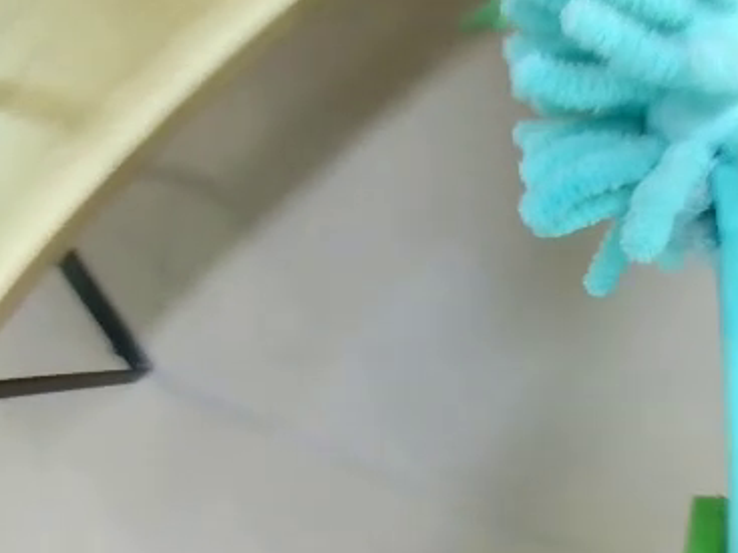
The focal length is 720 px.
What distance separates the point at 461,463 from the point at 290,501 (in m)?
0.084

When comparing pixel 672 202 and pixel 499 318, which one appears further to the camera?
pixel 499 318

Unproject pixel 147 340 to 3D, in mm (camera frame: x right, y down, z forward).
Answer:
(-106, 29, 335)

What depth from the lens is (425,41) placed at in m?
0.364

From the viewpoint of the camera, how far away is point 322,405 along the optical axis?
33.8cm

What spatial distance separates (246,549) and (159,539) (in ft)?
0.139

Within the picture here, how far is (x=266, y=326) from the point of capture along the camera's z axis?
1.121 ft

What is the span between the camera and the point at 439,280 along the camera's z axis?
1.150 feet

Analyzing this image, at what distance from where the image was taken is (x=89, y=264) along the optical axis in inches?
13.32

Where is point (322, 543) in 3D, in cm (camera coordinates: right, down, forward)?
(-2.4, 12.6, 32.7)

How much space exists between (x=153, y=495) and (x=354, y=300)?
5.29 inches

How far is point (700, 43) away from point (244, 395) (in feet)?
0.886

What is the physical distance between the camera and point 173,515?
12.74 inches

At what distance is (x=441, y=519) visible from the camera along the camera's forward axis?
333 mm

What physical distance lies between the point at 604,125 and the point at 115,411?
0.895 feet

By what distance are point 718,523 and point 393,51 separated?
30.3 cm

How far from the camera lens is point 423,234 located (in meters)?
0.353

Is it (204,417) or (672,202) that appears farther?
(204,417)

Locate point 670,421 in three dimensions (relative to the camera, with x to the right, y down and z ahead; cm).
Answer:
(15.5, 7.3, 34.6)

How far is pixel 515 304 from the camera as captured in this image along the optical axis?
35.1 centimetres

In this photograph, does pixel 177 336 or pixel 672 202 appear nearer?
pixel 672 202
